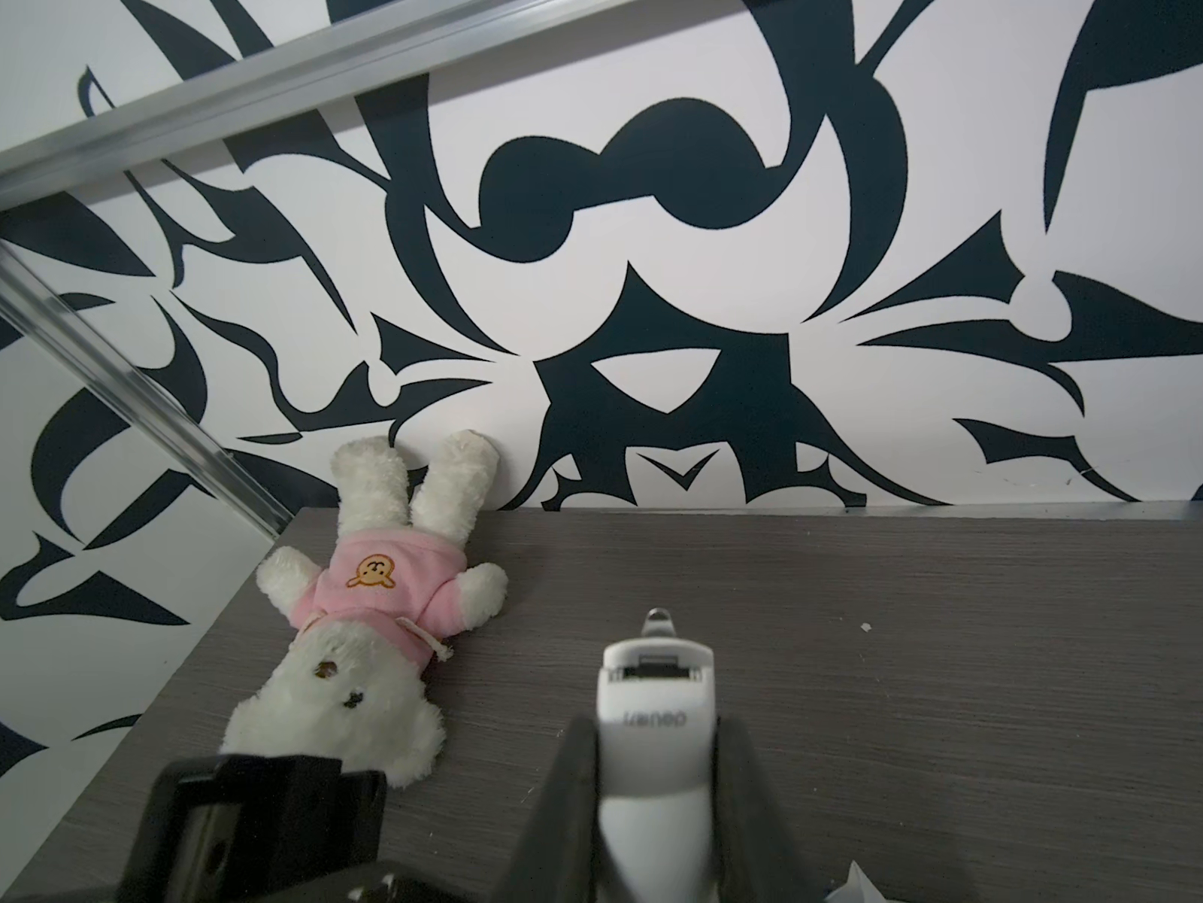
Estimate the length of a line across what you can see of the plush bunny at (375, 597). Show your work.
True span: about 20.5 cm
Edge pixels: (255, 574), (486, 619)
Span in pixels = sqrt((486 - 255)^2 + (619 - 574)^2) = 235 px
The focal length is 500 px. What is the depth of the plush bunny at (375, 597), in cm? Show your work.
Distance = focal length * true span / span in pixels = 500 * 20.5 / 235 = 43.6 cm
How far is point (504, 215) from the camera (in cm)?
37.7
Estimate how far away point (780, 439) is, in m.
0.468
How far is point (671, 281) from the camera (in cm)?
38.9
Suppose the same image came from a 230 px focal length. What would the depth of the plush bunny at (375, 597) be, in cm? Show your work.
Distance = focal length * true span / span in pixels = 230 * 20.5 / 235 = 20.1 cm
